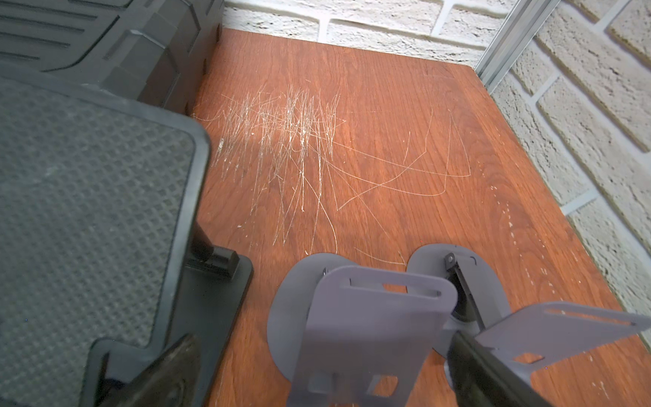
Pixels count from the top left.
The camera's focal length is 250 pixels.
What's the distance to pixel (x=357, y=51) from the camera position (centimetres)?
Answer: 39.1cm
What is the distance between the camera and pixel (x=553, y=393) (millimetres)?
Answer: 180mm
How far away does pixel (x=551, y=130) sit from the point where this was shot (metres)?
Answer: 0.351m
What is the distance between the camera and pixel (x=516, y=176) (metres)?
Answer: 0.295m
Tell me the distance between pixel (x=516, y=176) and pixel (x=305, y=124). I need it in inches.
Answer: 9.9in
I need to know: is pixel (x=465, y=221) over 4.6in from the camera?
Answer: yes
